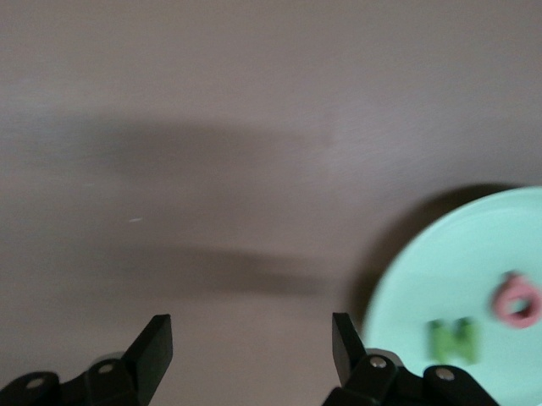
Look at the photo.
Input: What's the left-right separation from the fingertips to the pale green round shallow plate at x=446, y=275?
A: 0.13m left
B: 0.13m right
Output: B
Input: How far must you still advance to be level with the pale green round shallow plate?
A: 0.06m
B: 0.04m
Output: A
